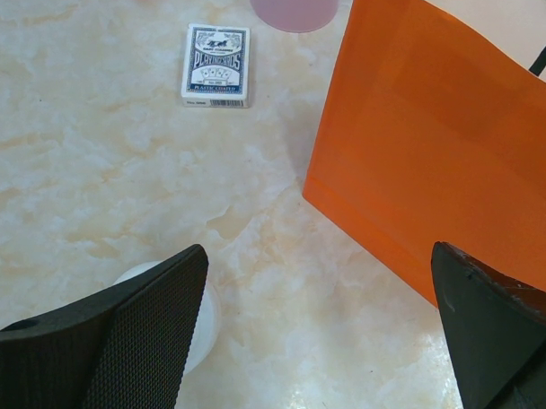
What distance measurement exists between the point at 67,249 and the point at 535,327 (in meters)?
0.375

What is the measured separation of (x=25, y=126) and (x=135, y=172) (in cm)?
11.6

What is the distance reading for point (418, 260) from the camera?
11.64 inches

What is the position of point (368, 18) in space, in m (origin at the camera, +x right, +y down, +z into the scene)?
(0.037, -0.073, 0.147)

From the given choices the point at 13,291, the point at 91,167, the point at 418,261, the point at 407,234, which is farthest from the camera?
the point at 91,167

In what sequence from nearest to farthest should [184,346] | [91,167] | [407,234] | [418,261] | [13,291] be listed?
[184,346] < [407,234] < [418,261] < [13,291] < [91,167]

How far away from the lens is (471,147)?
15.9 centimetres

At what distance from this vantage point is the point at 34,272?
0.359 m

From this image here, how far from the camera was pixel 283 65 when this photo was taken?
43.0cm

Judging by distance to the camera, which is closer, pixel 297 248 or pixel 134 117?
pixel 297 248

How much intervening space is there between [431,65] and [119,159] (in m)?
0.326

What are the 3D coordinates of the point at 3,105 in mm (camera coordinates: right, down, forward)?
(-262, -97, 408)

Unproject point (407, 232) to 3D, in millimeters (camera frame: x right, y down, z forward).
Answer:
(97, 21, 272)

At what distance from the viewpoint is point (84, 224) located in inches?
14.67

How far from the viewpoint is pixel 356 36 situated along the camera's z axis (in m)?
0.160

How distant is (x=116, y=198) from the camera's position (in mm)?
381

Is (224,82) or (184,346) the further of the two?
(224,82)

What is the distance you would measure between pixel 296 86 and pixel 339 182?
174 millimetres

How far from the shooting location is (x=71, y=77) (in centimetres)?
42.0

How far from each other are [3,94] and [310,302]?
14.29 inches

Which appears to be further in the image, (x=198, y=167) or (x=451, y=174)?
(x=198, y=167)

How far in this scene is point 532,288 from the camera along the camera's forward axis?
9.1 cm

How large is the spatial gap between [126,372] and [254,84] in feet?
1.215
